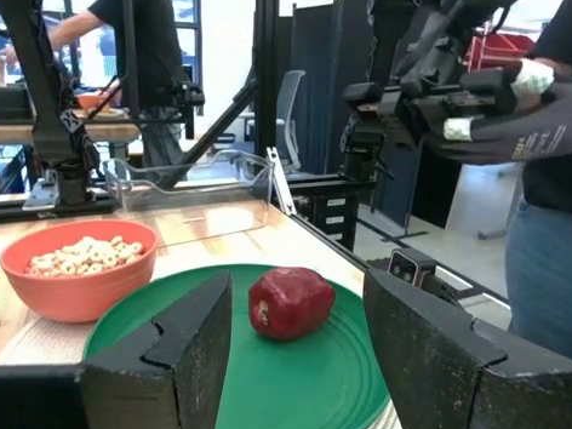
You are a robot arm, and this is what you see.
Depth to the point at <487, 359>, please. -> Approx. 2.4 inches
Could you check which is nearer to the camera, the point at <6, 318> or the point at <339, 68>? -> The point at <6, 318>
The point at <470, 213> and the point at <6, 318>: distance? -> Approx. 135.9 inches
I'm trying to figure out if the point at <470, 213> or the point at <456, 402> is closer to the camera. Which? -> The point at <456, 402>
